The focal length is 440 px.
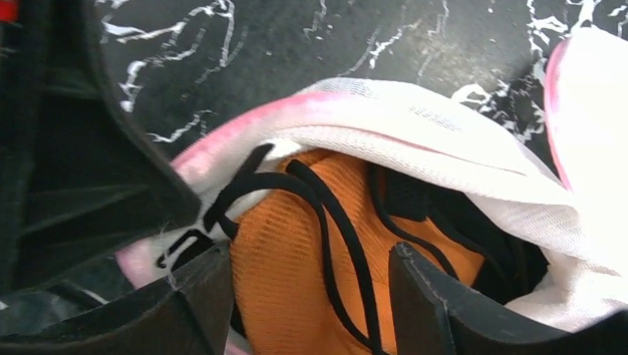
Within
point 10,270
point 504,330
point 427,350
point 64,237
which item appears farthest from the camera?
point 64,237

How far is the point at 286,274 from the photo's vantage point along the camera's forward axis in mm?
161

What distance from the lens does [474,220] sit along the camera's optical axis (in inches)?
8.32

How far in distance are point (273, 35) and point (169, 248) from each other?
135mm

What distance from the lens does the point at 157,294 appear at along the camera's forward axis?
0.095 metres

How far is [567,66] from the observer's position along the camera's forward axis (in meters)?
0.198

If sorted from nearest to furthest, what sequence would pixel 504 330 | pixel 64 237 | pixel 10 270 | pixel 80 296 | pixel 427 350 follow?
pixel 504 330
pixel 427 350
pixel 10 270
pixel 64 237
pixel 80 296

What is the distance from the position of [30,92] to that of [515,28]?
24.7 cm

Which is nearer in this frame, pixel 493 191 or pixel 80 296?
pixel 493 191

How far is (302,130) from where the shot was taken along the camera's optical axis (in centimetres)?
15.2

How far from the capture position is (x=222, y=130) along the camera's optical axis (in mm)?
166

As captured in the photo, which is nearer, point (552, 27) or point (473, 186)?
point (473, 186)

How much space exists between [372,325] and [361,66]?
5.70 inches

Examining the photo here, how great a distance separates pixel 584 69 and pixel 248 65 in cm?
17.0

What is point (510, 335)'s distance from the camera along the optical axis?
6.5 centimetres

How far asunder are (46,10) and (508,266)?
0.215 m

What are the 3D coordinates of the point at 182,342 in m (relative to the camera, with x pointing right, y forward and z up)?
(-0.028, 0.092, -0.035)

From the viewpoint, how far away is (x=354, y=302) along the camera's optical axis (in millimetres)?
174

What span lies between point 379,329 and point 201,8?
7.69 inches

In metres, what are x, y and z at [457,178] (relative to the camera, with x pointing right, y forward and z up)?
(0.050, 0.150, 0.000)

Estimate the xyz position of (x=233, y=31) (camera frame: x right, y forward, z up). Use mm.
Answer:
(-45, 249, 81)

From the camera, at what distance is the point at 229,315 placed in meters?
0.134

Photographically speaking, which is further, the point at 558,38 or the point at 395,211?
the point at 558,38
